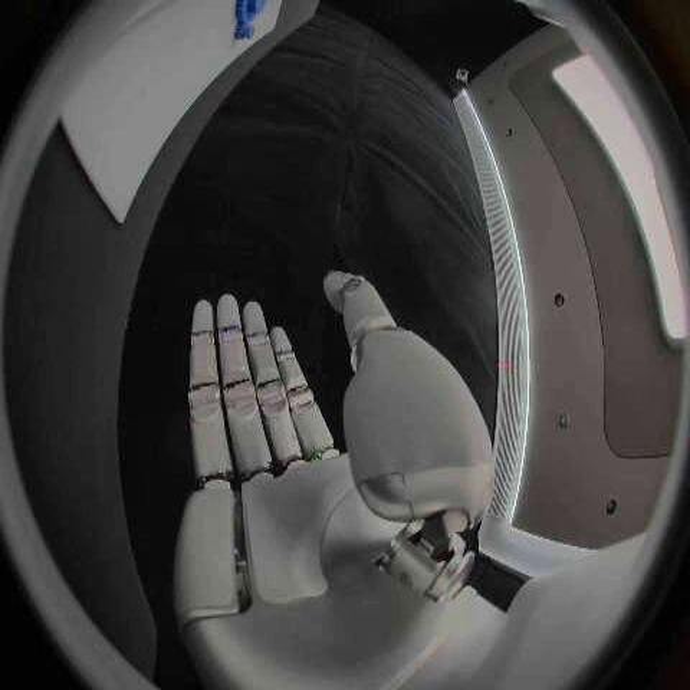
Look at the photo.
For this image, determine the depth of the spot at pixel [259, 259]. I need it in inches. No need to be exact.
21 in
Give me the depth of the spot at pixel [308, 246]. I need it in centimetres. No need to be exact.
61 cm
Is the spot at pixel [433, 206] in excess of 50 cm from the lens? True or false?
True
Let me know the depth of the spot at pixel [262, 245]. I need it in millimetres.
548 mm
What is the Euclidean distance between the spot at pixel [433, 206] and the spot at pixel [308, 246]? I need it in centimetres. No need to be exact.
79 cm
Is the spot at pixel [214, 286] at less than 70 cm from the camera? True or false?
True
